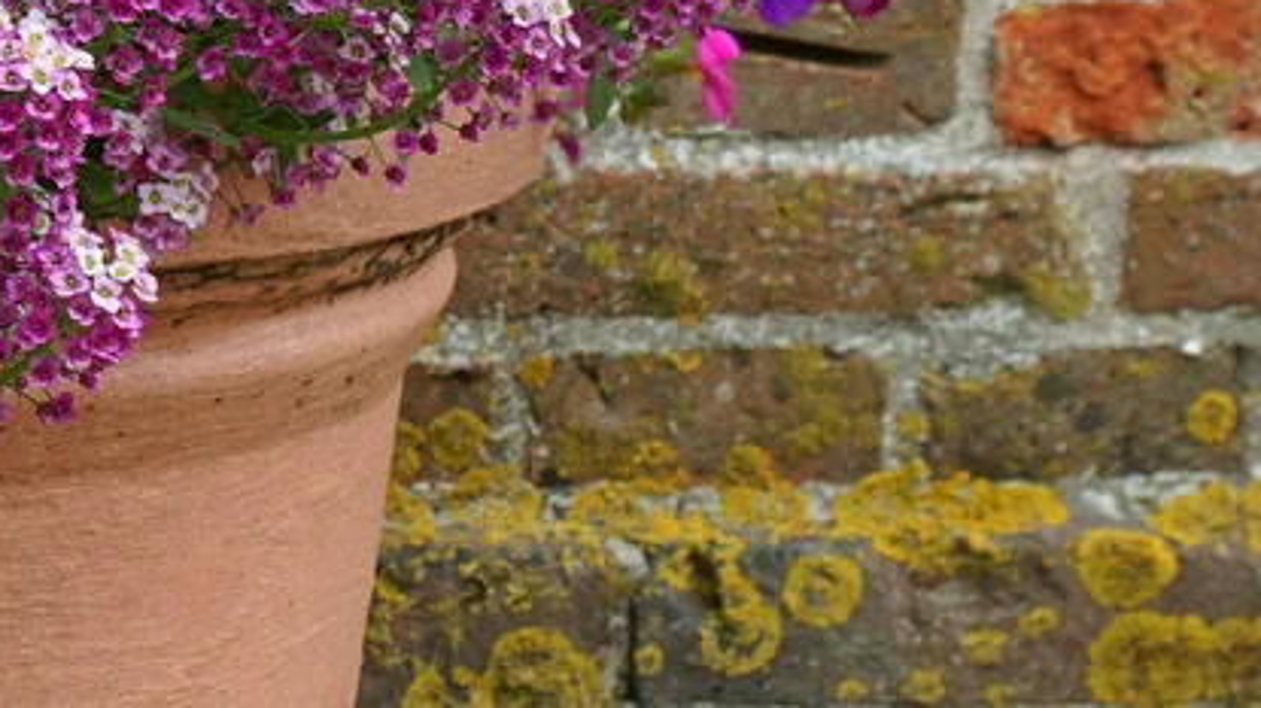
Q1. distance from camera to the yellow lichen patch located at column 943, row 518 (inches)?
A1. 50in

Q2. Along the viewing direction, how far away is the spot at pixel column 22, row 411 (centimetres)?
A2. 90cm

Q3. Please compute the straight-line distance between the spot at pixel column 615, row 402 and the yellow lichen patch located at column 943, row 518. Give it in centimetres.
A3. 13cm

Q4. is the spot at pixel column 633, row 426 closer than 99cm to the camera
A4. no

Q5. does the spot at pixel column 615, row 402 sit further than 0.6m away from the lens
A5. yes

